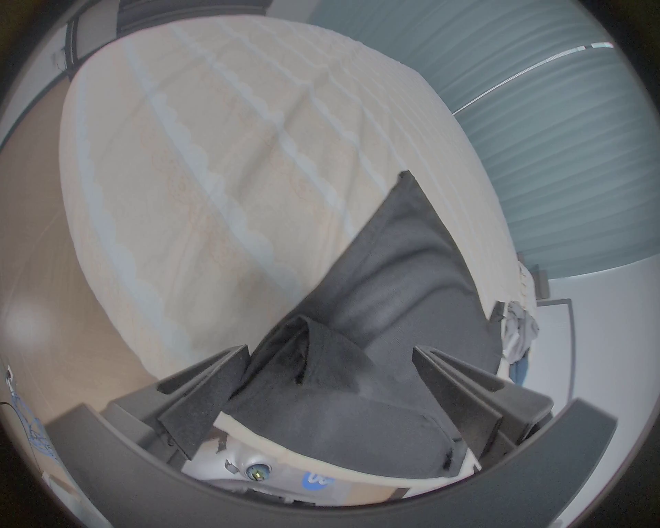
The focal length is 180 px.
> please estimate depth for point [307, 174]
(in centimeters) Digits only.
14.1
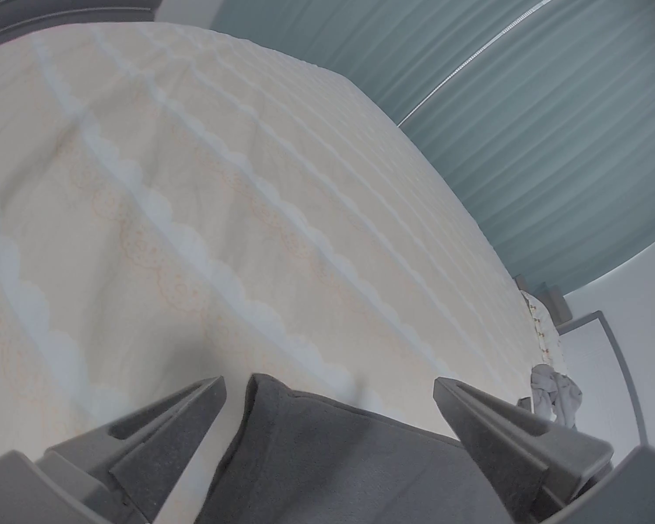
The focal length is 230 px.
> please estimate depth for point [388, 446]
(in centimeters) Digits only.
11.6
